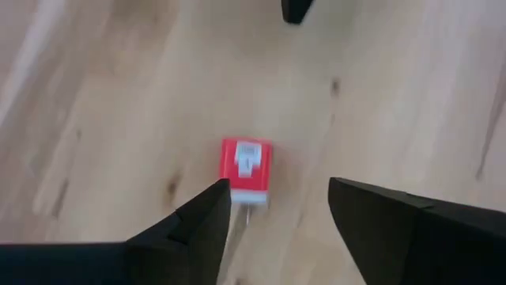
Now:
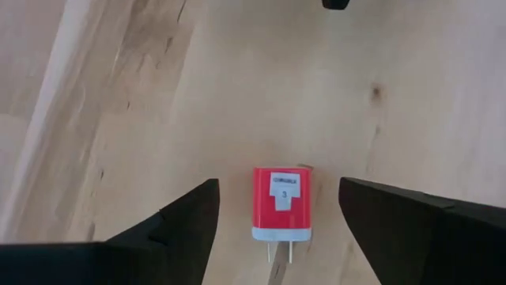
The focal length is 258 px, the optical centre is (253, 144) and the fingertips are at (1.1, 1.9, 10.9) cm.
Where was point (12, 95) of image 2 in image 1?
out of view
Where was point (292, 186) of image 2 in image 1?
[254, 155]
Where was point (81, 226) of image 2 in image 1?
[55, 180]
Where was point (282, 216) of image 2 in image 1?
[244, 181]
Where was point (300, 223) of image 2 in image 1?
[259, 187]
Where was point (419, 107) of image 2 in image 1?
[368, 101]
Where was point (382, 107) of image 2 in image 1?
[338, 98]
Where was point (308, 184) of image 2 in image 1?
[268, 155]
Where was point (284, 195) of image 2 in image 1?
[246, 162]
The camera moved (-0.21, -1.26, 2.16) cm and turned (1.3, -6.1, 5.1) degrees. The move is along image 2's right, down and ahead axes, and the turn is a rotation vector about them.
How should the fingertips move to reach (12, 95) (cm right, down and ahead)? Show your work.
Same point in image 1: out of view, so can't triangulate
Depth by eye: about 16.8 cm
Right of the camera: about -15.9 cm
Down from the camera: about -3.2 cm
Offset = (right, down, depth) - fingertips = (-15.9, -3.2, 16.8) - (1.1, 1.9, 10.9) = (-17.0, -5.1, 5.9) cm
If I closed now, would that point be between the fingertips? no
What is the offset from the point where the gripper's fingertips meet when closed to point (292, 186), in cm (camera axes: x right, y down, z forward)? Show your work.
Same point in image 1: (254, 155)
Lens distortion: small
With the camera's turn undone = (254, 155) rotated by (-1.3, 6.1, -5.1) degrees = (283, 160)
Shift in y = 160 - 186 = -26 px
Pixels from centre = 160 - 144 = 16 px
Depth = (focal length * move down - pixels from centre * move ahead) / shift = (258 * (-1.26) - 16 * 2.16) / (-26) = (-325.08 - 34.56) / (-26) = -359.64 / (-26) = 13.8 cm
Right of the camera = (x - centre x) * depth / focal length = (292 - 253) * 13.8 / 258 = 2.1 cm
Down from the camera = (y - centre y) * depth / focal length = (186 - 144) * 13.8 / 258 = 2.2 cm
Offset = (right, down, depth) - fingertips = (2.1, 2.2, 13.8) - (1.1, 1.9, 10.9) = (1.0, 0.3, 2.9) cm
If I closed now, would that point be between the fingertips? no
